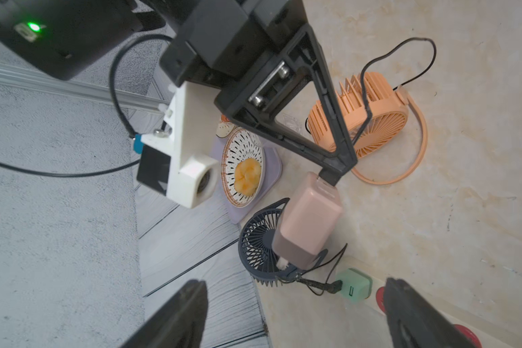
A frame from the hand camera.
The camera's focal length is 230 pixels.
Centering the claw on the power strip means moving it 24.2 cm right and 20.4 cm down.
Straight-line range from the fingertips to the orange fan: 24.6 cm.
